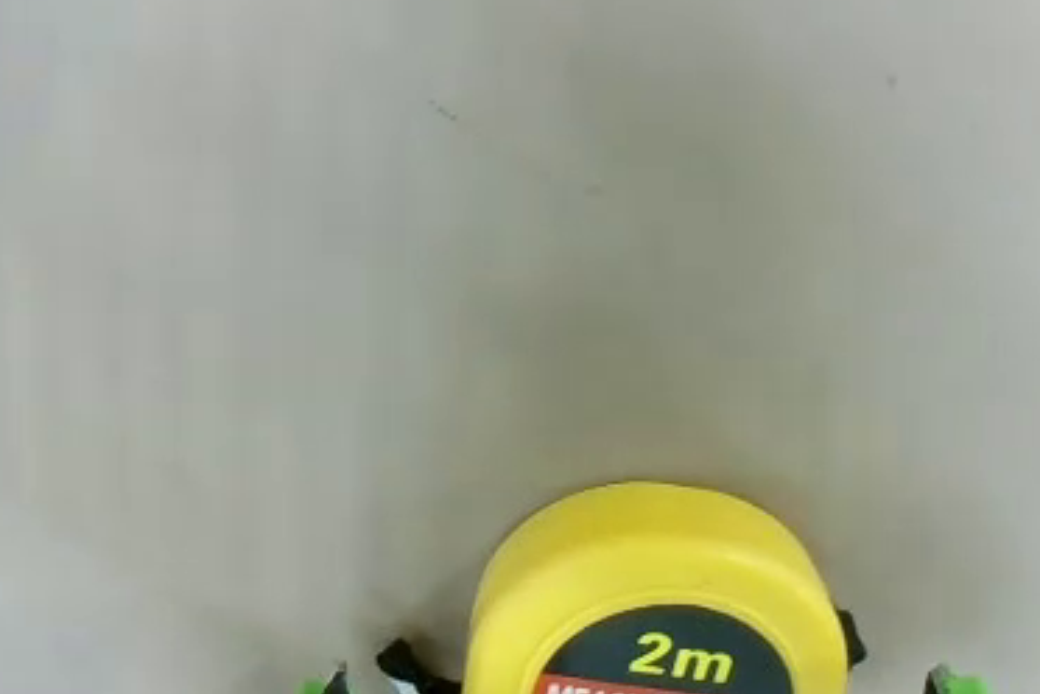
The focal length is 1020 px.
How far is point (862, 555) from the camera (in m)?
0.162
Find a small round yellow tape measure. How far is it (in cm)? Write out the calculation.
Pixel: (658, 645)
Endpoints: (470, 634), (841, 685)
Apparent span = √((841 - 470)² + (685 - 634)²) = 374 px
Physical span ≈ 5.5 cm
Distance = focal length × physical span / apparent span = 1020 × 5.5 / 374 = 15.0 cm
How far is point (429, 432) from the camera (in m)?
0.150
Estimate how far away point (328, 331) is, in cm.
14.3
